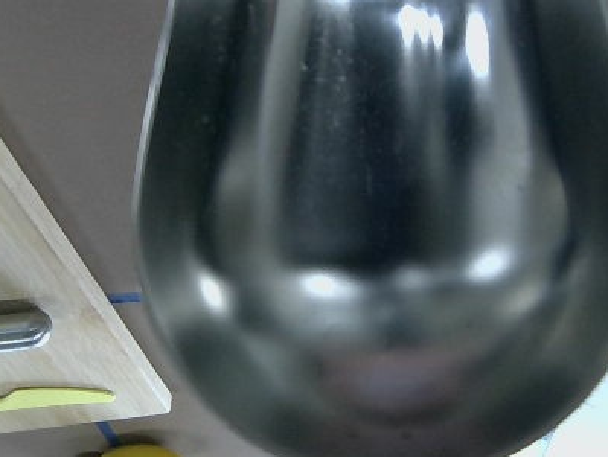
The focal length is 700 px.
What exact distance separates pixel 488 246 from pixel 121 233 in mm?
334

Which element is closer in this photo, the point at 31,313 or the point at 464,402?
the point at 464,402

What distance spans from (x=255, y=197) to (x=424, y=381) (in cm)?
4.3

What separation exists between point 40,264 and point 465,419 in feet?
1.15

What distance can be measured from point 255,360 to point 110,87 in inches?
9.79

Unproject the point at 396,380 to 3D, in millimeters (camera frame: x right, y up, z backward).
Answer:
(16, -26, -120)

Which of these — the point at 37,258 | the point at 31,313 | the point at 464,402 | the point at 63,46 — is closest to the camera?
the point at 464,402

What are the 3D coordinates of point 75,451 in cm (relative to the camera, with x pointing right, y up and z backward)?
(-20.7, -20.2, -65.8)

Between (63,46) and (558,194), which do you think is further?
(63,46)

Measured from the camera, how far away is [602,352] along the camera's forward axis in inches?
4.84

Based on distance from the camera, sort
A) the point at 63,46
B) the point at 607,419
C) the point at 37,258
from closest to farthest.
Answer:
1. the point at 63,46
2. the point at 37,258
3. the point at 607,419

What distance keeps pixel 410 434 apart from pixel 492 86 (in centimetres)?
6.2

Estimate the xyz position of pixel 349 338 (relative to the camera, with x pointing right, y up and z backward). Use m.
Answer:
(0.008, -0.019, -0.122)

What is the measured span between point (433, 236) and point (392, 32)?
38mm

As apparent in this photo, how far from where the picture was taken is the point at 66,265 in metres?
0.42

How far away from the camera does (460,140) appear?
0.12 m

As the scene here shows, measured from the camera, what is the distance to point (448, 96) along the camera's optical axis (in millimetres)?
124

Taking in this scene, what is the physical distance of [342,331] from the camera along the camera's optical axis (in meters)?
0.12

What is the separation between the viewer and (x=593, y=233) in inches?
4.89

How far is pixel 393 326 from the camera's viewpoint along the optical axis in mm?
122

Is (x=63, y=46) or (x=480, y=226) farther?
(x=63, y=46)

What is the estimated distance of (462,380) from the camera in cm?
12.0

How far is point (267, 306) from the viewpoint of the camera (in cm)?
12.3
